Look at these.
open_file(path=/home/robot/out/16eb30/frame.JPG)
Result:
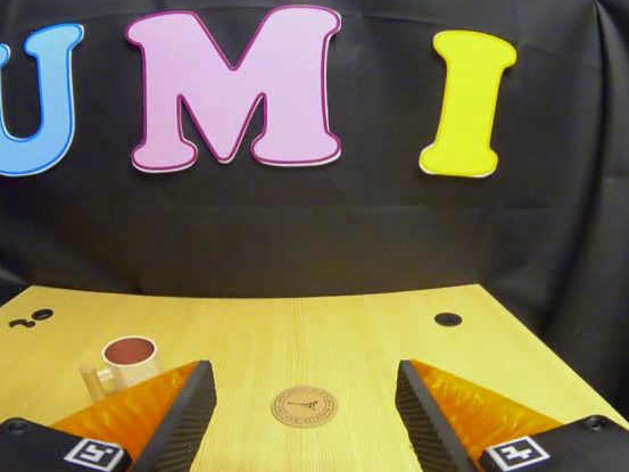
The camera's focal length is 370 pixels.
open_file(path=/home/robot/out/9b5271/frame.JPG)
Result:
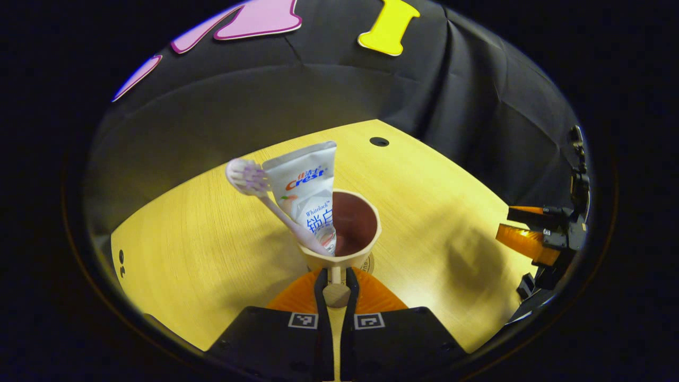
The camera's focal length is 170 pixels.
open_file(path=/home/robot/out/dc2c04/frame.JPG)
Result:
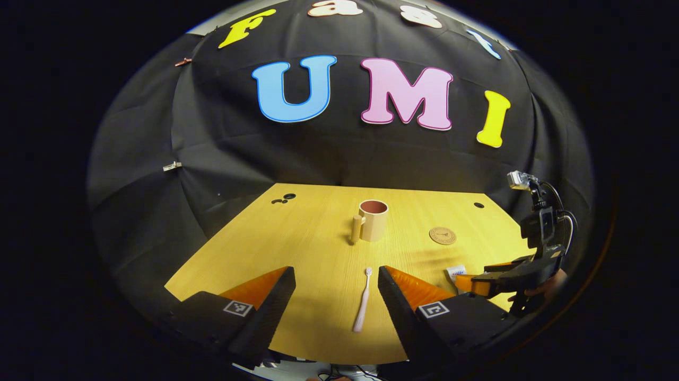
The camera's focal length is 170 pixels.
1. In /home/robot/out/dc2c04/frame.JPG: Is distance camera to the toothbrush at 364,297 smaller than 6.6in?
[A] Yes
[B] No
[B]
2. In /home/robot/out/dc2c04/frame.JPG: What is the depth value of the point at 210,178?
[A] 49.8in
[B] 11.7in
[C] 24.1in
[C]
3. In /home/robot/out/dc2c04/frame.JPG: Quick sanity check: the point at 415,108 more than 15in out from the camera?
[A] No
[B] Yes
[B]
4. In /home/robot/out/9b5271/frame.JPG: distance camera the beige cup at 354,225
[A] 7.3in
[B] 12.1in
[A]
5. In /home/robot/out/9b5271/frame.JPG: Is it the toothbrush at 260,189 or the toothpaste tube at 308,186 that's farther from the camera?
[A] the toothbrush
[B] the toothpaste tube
[B]
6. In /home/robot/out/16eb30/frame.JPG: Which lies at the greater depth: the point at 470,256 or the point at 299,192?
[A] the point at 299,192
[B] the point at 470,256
[B]
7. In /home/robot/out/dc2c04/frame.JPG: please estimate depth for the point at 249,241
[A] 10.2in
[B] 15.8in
[B]
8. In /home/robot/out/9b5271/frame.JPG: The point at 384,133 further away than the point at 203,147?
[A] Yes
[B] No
[A]
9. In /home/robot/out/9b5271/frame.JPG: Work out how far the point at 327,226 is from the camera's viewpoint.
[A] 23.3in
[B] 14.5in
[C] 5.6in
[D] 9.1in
[C]
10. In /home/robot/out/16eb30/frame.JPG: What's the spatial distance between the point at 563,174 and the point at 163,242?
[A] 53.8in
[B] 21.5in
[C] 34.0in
[C]
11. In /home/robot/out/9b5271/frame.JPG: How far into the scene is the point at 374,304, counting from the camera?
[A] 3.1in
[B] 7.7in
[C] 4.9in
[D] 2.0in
[A]
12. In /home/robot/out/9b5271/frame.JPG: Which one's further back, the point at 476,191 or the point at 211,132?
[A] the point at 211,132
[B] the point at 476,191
[B]
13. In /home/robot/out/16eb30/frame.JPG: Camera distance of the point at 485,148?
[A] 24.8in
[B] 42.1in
[A]
